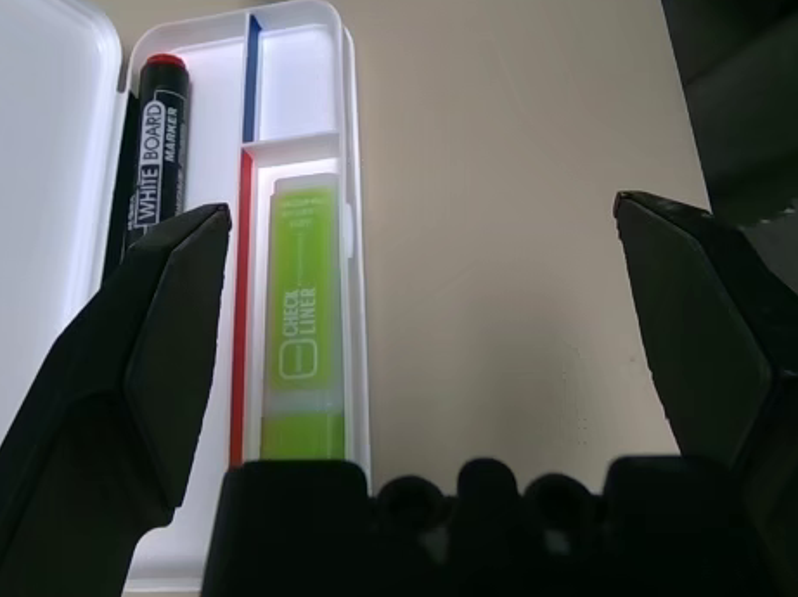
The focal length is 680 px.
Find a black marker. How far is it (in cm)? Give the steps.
Location: (163, 87)
Edge pixels: (137, 149), (185, 153)
Size in the image = sqrt((185 - 137)^2 + (153 - 149)^2) = 48 px
Physical size: about 1.7 cm
Depth = focal length * physical size / size in the image = 680 * 1.7 / 48 = 24.1 cm
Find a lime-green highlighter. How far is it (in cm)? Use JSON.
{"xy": [305, 395], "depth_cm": 20.2}
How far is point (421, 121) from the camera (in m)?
0.245
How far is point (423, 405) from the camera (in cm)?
20.2
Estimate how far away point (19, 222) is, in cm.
21.5
